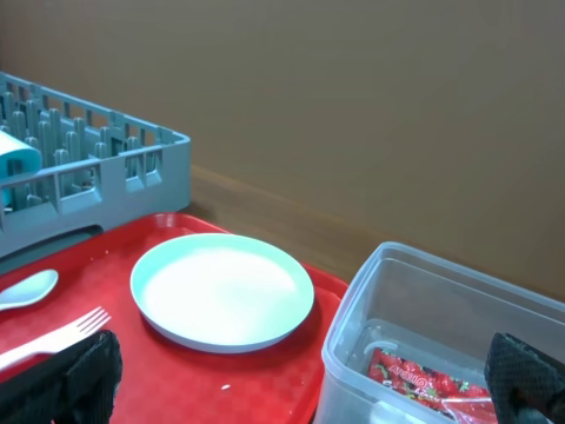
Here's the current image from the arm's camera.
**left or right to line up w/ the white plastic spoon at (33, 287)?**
To reach the white plastic spoon at (33, 287), the hand has to go left.

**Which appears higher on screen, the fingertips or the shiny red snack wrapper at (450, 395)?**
In the picture, the fingertips appear higher than the shiny red snack wrapper at (450, 395).

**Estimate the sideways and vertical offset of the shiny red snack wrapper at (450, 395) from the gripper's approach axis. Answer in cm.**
Aligning the claw with the shiny red snack wrapper at (450, 395) in the tool frame takes 12.2cm right and 20.3cm down.

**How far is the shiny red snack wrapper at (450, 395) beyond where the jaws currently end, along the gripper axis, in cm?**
The fingertips would draw level with the shiny red snack wrapper at (450, 395) after a forward move of 15.5cm.

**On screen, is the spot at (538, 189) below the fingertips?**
No.

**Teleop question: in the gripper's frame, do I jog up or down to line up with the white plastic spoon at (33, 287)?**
For pointing at the white plastic spoon at (33, 287), the required vertical shift in the gripper's own frame is down.

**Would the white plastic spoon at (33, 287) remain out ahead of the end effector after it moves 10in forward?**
No.

